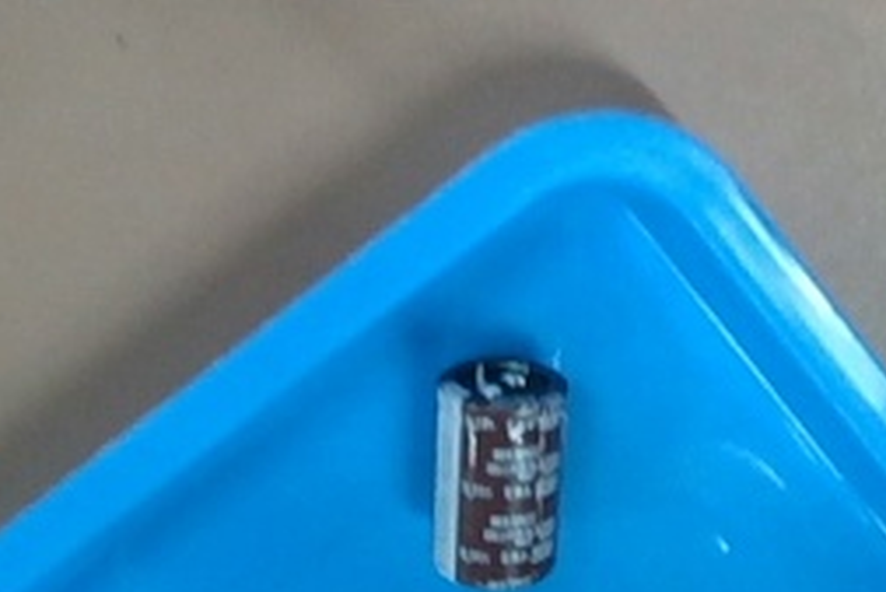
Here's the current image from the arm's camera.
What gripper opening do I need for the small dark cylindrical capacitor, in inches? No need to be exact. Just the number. 1
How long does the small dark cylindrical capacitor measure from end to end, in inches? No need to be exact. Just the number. 2
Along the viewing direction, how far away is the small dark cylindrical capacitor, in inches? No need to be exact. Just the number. 12
